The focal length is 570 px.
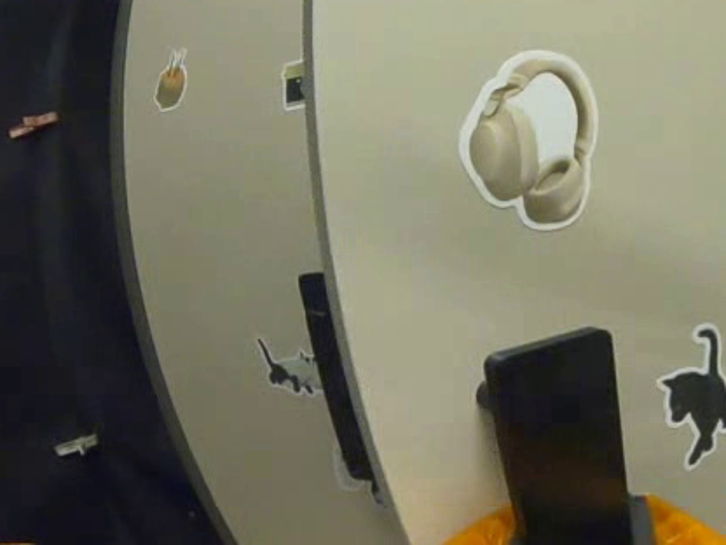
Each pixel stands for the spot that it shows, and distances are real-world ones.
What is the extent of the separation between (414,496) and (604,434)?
4.5 cm

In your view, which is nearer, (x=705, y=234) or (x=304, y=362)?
(x=705, y=234)

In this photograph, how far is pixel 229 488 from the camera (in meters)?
0.299

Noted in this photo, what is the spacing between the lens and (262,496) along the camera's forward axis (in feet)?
0.961

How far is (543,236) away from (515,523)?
73mm

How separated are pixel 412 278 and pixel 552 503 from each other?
0.063m

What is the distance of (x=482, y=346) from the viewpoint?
114 millimetres

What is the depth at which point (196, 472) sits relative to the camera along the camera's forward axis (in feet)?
0.996

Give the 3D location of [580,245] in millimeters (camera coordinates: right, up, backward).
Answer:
(48, 7, -116)

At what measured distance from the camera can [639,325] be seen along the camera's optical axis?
4.71 inches

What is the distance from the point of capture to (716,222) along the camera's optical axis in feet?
0.382

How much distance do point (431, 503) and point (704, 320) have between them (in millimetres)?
84

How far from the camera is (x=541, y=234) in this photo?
115mm

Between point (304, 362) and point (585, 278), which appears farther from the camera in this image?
point (304, 362)

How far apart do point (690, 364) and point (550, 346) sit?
0.047 meters

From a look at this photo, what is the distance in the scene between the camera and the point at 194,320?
0.282 m

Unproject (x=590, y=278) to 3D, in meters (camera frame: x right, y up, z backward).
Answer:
(0.051, -0.002, -0.117)

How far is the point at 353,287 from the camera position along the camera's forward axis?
11.0 centimetres

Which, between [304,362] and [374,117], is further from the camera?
[304,362]

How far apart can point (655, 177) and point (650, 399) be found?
63 mm

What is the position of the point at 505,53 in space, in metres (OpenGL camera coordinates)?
(0.028, 0.054, -0.111)
